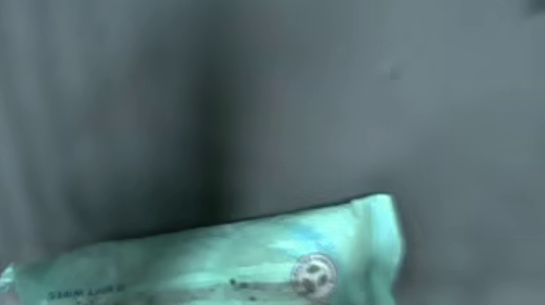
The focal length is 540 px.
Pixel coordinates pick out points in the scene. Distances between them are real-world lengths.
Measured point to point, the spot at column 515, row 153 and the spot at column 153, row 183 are 12 centimeters apart.
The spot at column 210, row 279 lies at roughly 16 centimeters from the camera.
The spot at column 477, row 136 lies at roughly 17 centimeters from the camera.
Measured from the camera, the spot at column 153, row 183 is 18 centimeters away.
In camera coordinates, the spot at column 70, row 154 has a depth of 18 centimeters.
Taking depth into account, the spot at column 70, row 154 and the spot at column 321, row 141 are 8 centimeters apart.
